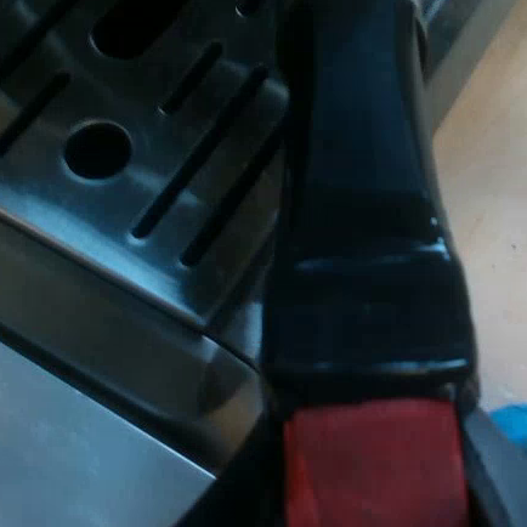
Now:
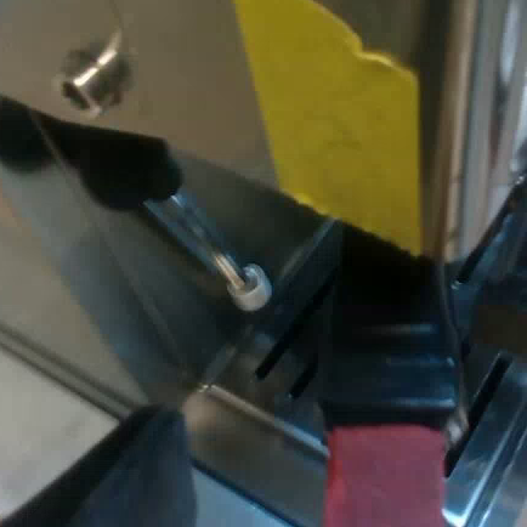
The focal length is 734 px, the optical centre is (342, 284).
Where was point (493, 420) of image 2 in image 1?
[265, 193]
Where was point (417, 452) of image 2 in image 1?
moved
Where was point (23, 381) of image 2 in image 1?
out of view
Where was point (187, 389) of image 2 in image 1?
out of view
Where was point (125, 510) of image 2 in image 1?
on the gripper
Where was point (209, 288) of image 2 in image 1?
out of view
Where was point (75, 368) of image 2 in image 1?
out of view
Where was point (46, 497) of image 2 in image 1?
on the gripper
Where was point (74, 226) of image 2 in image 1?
out of view
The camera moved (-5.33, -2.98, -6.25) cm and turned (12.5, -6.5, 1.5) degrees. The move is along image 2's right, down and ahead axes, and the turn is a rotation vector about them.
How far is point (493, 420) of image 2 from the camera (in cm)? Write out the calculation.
Same point in image 1: (265, 193)
Lens distortion: small
Corrected for the turn = (265, 193) rotated by (-12.5, 6.5, -1.5) degrees = (349, 355)
Parallax in x = 349 - 493 = -144 px
Pixels from centre = 349 - 342 = 7 px
Depth = (focal length * move right - pixels from centre * move ahead) / parallax = (734 * (-5.33) - 7 * (-6.25)) / (-144) = (-3912.22 - (-43.75)) / (-144) = -3868.47 / (-144) = 26.9 cm
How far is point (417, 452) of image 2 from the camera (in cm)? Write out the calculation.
Same point in image 1: it moved, so can't triangulate
Estimated depth ≈ 9.1 cm
